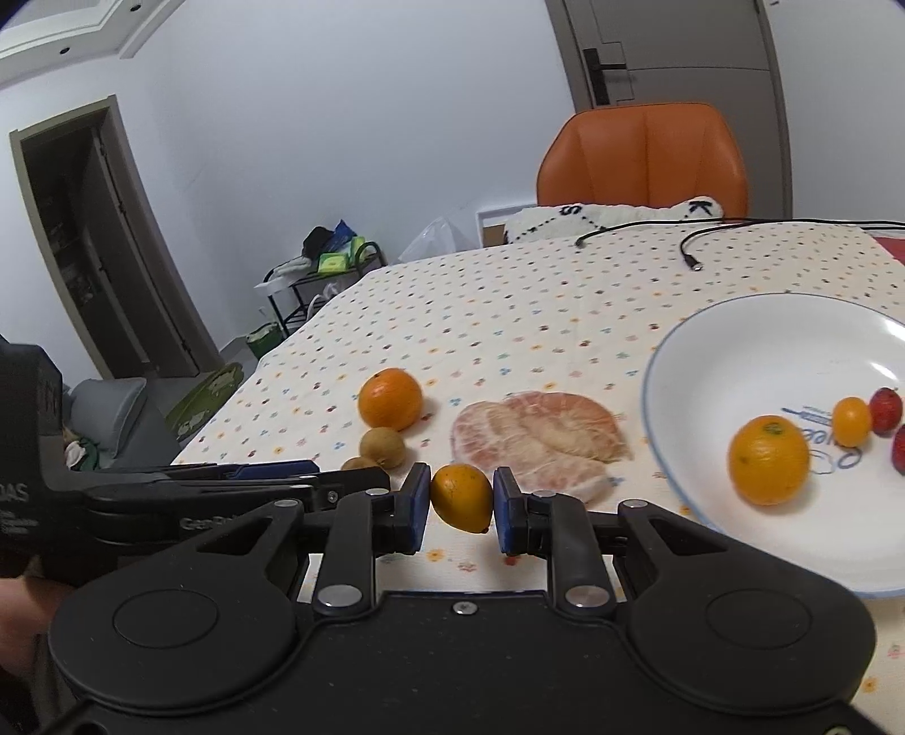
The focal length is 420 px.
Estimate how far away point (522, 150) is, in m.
1.533
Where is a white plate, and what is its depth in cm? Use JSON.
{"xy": [787, 355], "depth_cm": 20.3}
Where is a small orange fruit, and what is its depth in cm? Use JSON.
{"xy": [768, 460], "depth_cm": 13.4}
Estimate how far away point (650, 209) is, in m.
0.740
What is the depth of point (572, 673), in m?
0.041
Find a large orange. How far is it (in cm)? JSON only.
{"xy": [391, 399], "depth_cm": 25.9}
